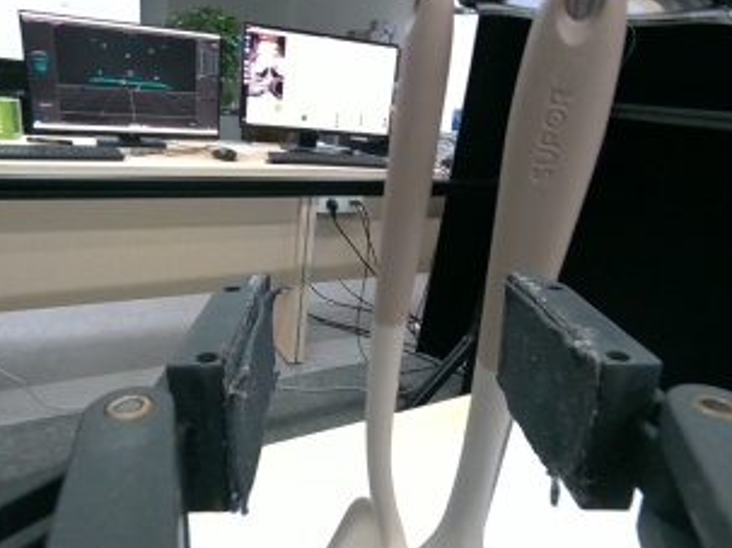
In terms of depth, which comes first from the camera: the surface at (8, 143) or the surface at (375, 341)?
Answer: the surface at (375, 341)
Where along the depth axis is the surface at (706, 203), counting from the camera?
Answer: 4.0 ft
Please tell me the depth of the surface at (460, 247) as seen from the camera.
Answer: 5.5 ft
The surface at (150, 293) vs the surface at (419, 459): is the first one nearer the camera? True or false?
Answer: false
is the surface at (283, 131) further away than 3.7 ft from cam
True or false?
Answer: true
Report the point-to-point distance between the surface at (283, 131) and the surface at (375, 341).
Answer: 6.3 ft
